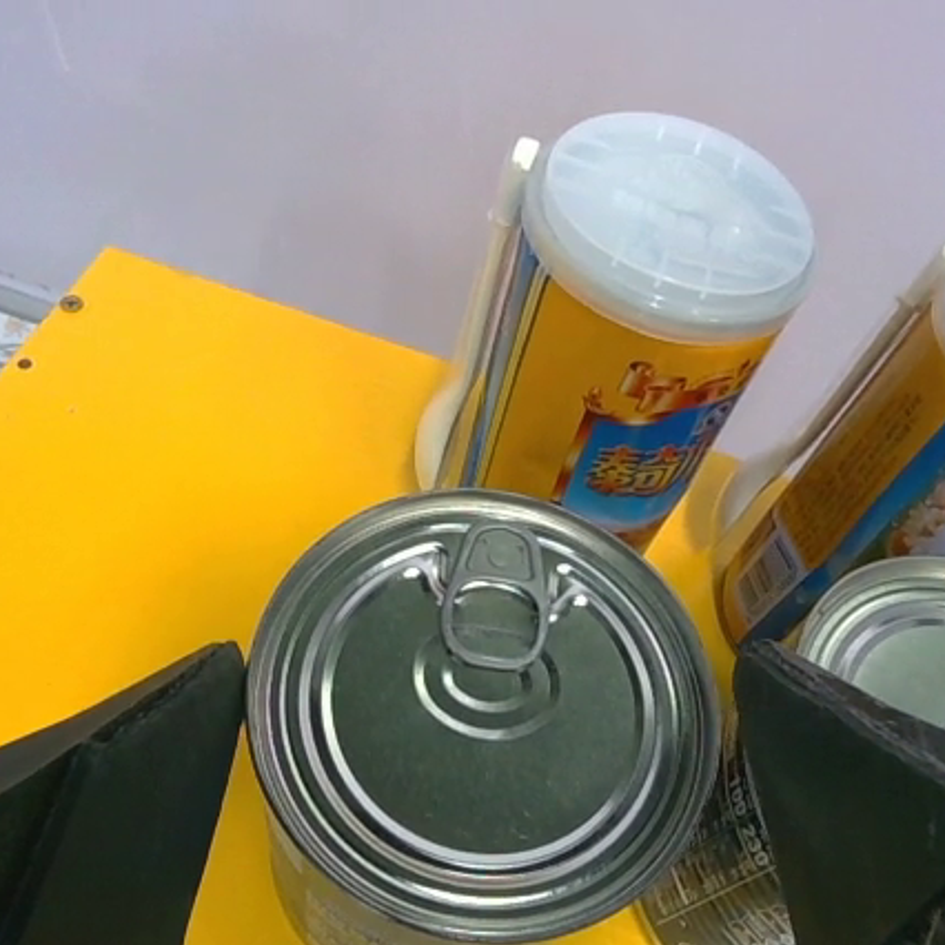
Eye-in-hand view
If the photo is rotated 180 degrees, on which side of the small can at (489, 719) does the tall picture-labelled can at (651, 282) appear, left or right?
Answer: Left.
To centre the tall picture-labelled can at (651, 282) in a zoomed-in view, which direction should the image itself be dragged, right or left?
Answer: Left.
